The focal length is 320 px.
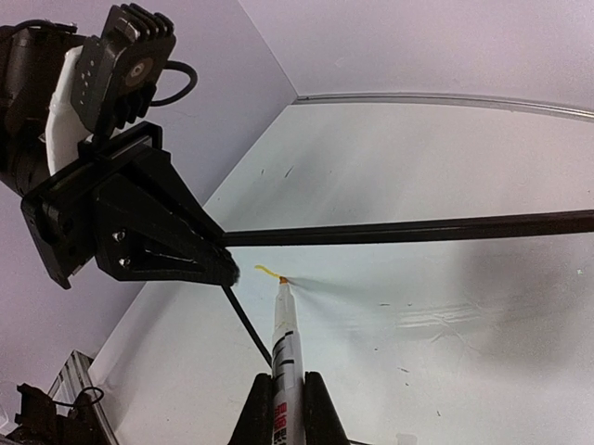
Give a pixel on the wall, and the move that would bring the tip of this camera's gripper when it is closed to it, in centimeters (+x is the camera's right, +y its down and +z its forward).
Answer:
(418, 42), offset (20.6, -34.6, 34.0)

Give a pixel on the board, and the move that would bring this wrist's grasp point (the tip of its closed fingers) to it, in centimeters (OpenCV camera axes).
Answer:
(436, 315), offset (13.8, 3.7, 18.1)

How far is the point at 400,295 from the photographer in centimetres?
30.9

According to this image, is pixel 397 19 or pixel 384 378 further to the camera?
pixel 397 19

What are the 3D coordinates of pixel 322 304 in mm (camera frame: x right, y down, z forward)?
(36, 90, 348)

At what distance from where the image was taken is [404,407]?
0.238 metres

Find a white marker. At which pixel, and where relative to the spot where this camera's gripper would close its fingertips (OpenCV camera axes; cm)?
[283, 345], offset (-0.4, -1.3, 0.3)

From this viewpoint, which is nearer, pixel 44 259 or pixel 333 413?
pixel 333 413

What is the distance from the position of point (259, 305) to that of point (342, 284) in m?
0.112

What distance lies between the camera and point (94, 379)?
460 mm

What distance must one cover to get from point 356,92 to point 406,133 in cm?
21.7

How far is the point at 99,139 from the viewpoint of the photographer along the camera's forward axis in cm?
13.8

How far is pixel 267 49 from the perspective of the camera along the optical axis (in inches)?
25.43

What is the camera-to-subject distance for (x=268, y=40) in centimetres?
62.5

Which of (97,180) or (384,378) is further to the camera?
(384,378)

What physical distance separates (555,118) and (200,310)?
578 mm

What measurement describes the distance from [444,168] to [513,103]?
0.189 meters

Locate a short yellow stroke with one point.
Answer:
(266,271)

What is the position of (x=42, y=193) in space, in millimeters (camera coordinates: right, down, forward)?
(-117, -14, 119)

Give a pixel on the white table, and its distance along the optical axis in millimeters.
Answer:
(399, 158), 425 millimeters

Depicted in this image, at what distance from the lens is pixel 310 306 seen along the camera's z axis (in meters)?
0.354

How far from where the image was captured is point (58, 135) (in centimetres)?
12.0
